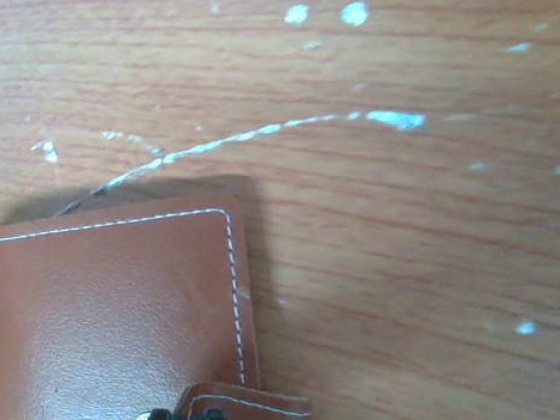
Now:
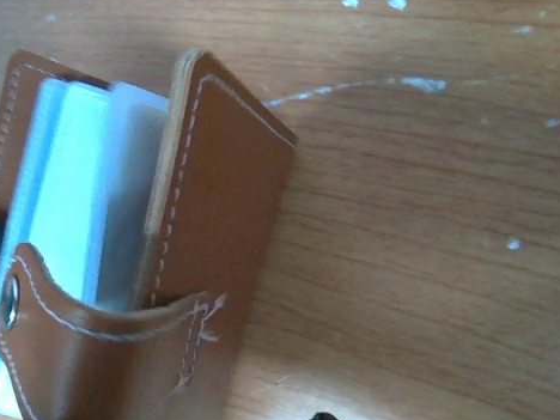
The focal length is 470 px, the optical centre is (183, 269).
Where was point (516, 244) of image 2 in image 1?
[529, 328]
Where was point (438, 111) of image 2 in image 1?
[416, 155]
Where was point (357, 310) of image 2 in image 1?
[329, 410]
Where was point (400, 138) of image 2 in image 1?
[370, 189]
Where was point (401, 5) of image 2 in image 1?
[359, 18]
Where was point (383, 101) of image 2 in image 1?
[345, 141]
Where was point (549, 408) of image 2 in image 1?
out of view
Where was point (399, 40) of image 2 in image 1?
[360, 63]
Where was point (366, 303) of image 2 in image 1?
[341, 401]
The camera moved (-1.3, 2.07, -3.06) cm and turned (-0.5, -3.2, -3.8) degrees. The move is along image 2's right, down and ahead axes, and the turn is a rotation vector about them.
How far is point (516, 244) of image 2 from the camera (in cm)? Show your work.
Same point in image 1: (529, 328)
Lens distortion: too large to triangulate
Depth ≈ 11.4 cm
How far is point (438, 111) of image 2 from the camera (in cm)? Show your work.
Same point in image 1: (416, 155)
Lens distortion: small
With the camera's turn undone = (416, 155) rotated by (0.5, 3.2, 3.8) degrees = (458, 164)
Parallax in y = 164 - 111 = 53 px
Pixels from centre = 164 - 269 = -105 px
Depth = (focal length × move down - pixels from centre × move ahead) / parallax = (470 × 2.07 - (-105) × (-3.06)) / 53 = (972.9 - 321.3) / 53 = 651.6 / 53 = 12.3 cm
